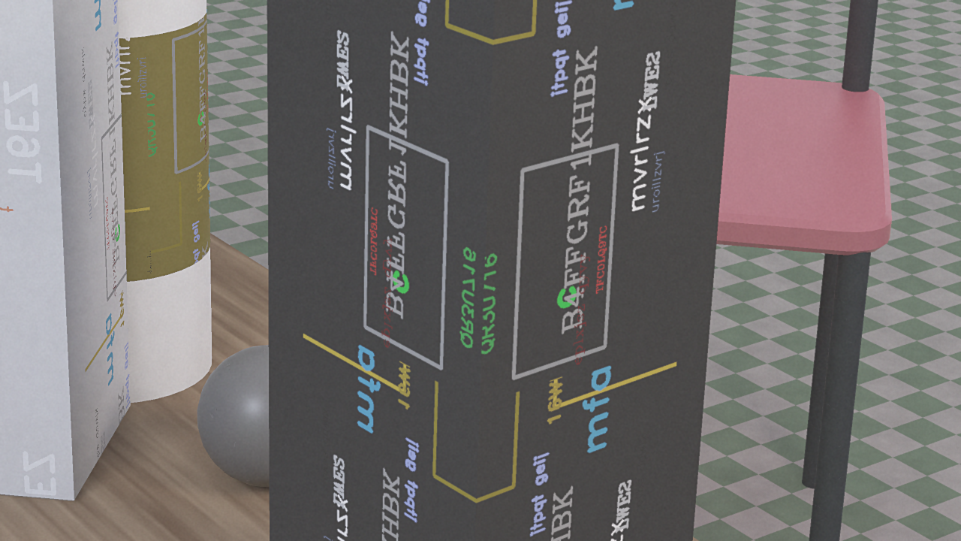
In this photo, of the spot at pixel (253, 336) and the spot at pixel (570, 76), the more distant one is the spot at pixel (253, 336).
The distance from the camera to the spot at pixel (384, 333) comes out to 46 centimeters.
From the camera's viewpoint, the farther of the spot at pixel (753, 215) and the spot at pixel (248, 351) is the spot at pixel (753, 215).
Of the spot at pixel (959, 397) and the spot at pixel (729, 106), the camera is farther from the spot at pixel (959, 397).
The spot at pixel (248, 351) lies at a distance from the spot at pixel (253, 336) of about 10 centimeters.
